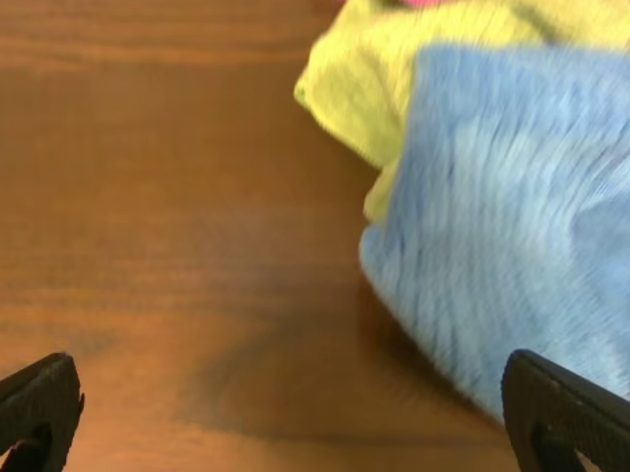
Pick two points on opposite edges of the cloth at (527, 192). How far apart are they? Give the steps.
True size ≈ 16.5 cm
Endpoints: (478, 405), (561, 47)
Apparent size = √((561 − 478)² + (405 − 47)²) = 367 px
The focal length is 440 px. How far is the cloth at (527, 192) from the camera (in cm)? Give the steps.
Distance from the camera = focal length × true size / apparent size = 440 × 16.5 / 367 = 19.8 cm
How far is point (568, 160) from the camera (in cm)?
19.4
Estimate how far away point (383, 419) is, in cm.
20.1
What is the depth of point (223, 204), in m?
0.25
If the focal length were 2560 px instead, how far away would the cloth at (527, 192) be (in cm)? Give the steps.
Distance from the camera = focal length × true size / apparent size = 2560 × 16.5 / 367 = 115.1 cm
